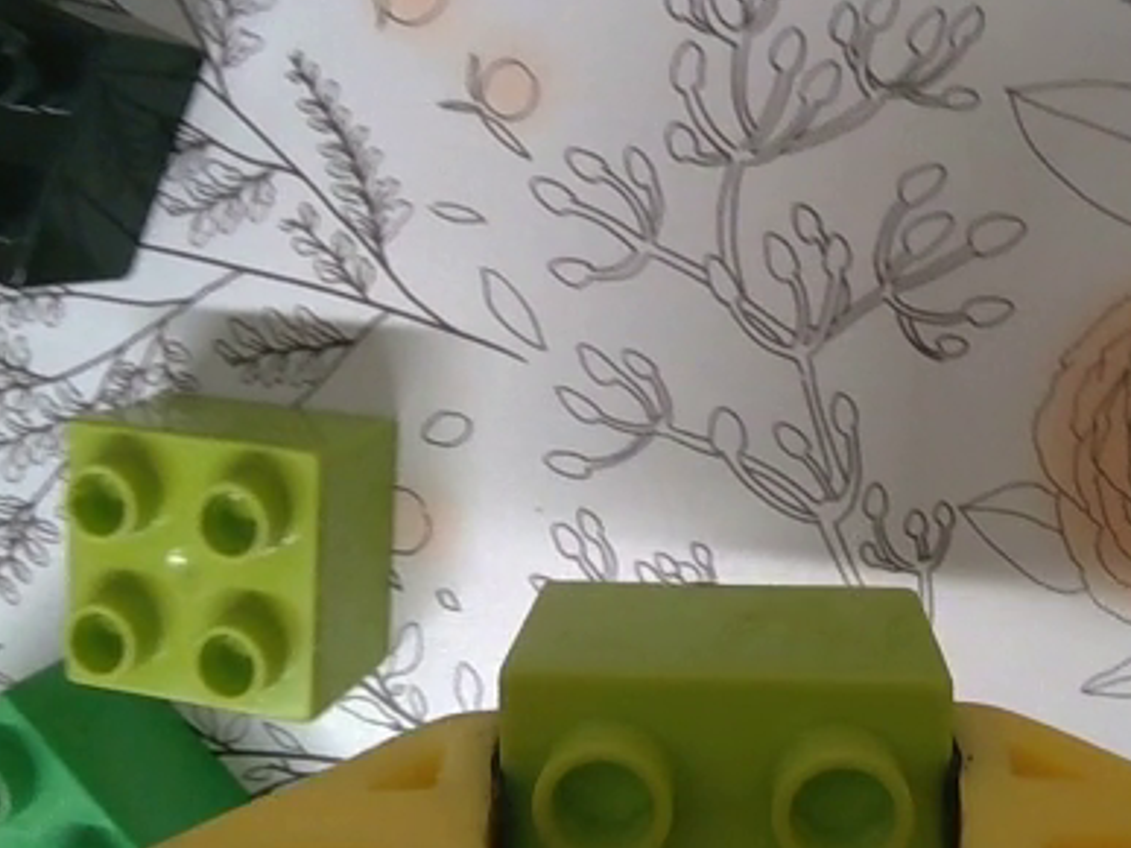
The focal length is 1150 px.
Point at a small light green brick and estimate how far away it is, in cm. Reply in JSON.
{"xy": [223, 521], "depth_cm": 12.4}
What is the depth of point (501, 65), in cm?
13.4
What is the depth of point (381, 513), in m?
0.139
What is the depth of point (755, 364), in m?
0.132
